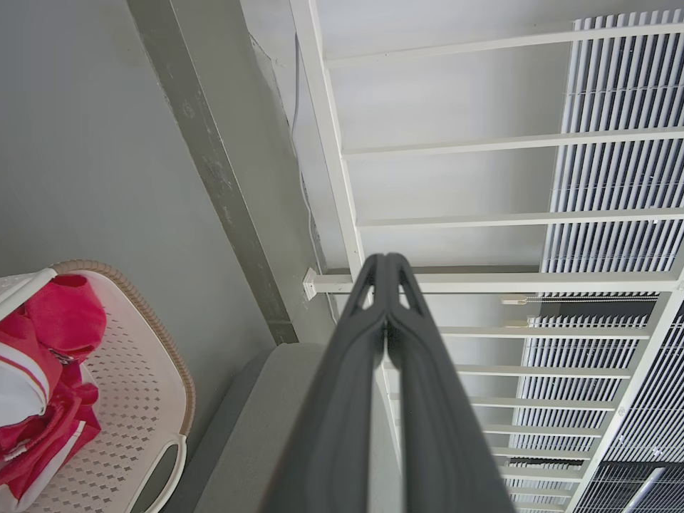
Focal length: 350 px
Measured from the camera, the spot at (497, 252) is 109 centimeters away.
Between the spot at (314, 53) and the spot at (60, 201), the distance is 49 centimeters.
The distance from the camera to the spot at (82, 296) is 38 centimeters.
